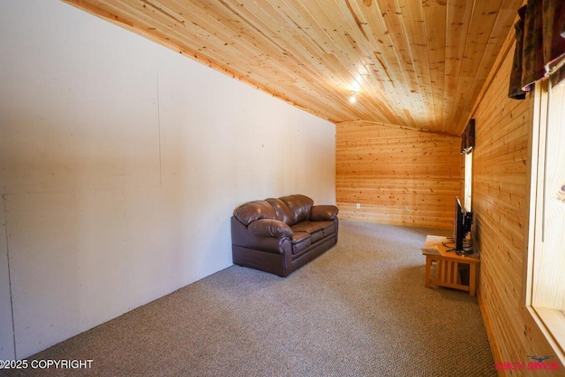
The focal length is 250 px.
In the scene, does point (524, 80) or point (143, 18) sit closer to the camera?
point (524, 80)

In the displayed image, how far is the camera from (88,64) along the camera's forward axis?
2107mm

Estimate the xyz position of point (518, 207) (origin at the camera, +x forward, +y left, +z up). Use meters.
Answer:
(1.36, -1.28, -0.10)

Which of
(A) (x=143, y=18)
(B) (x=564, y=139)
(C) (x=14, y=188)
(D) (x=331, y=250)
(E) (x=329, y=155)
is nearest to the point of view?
(B) (x=564, y=139)

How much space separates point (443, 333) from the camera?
2009 mm

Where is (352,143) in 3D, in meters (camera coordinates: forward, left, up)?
(6.91, -1.92, 1.24)

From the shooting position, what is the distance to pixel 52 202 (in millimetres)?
1937

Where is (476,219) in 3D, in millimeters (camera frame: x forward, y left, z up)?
(3067, -2379, -377)

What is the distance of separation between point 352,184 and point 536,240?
5929 mm

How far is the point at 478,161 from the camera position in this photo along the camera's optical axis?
9.53 ft

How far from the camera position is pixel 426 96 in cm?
331

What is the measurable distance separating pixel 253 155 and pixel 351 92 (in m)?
1.79

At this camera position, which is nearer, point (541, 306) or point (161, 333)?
point (541, 306)

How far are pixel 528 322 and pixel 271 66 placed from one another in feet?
10.7

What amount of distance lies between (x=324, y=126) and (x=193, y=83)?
420cm

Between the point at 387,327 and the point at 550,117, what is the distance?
5.93ft

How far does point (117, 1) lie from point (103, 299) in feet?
8.23

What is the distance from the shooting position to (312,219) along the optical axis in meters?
4.49

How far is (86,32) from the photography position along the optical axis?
2.10 m

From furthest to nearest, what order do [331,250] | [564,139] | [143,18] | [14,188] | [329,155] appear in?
[329,155]
[331,250]
[143,18]
[14,188]
[564,139]

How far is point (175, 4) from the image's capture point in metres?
2.02

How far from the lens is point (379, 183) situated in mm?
6592
